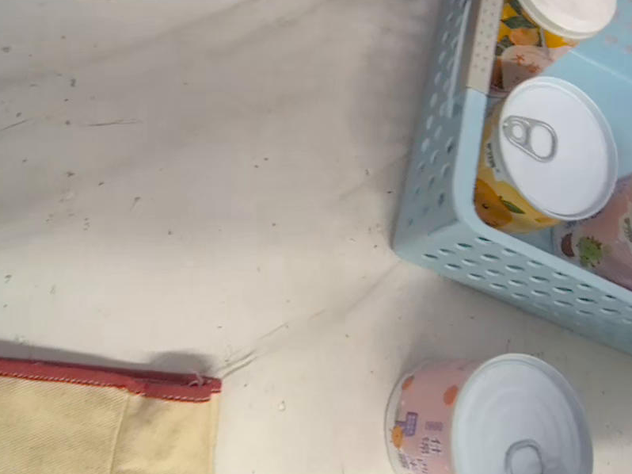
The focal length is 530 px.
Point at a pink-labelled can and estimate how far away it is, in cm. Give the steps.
Location: (490, 447)
Edge pixels: (388, 454), (589, 434)
Span in pixels = sqrt((589 - 388)^2 + (454 - 434)^2) = 202 px
Physical span ≈ 9.5 cm
Distance = focal length * physical span / span in pixels = 530 * 9.5 / 202 = 24.9 cm
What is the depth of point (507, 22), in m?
0.311
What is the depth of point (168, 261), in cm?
27.9
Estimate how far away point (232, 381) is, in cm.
27.3
